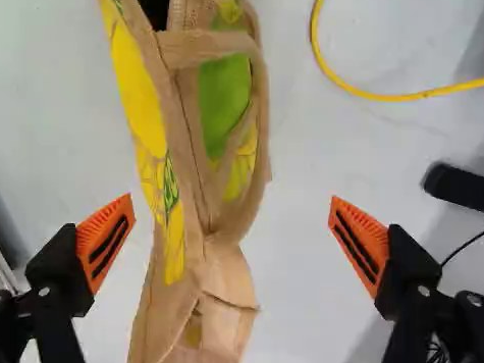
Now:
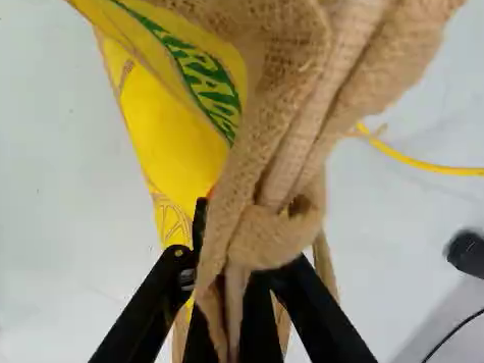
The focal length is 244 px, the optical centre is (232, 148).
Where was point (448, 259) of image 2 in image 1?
[425, 189]
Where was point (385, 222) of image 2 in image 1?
[364, 157]
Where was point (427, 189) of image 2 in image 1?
[397, 124]
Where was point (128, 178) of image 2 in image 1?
hidden
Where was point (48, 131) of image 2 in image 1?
[77, 95]
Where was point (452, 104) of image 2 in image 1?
[408, 45]
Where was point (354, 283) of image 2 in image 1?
hidden
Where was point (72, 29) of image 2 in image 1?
[92, 8]
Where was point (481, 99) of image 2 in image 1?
[434, 39]
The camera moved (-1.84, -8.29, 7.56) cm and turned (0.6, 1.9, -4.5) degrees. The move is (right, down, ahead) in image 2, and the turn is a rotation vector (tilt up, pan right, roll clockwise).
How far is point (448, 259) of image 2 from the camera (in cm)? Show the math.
Same point in image 1: (425, 189)
Lens distortion: too large to triangulate
Estimated depth ≈ 43.1 cm
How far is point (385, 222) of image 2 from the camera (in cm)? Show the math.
Same point in image 1: (364, 157)
Lens distortion: small
With the camera's turn undone = (364, 157) rotated by (-0.6, -1.9, 4.5) degrees = (353, 169)
Disparity in y = 169 − 222 = -53 px
Pixels from centre = 169 − 148 = 21 px
Depth = (focal length × move down − pixels from centre × move ahead) ÷ disparity = (244 × (-8.29) − 21 × 7.56) ÷ (-53) = (-2022.76 − 158.76) ÷ (-53) = -2181.52 ÷ (-53) = 41.2 cm
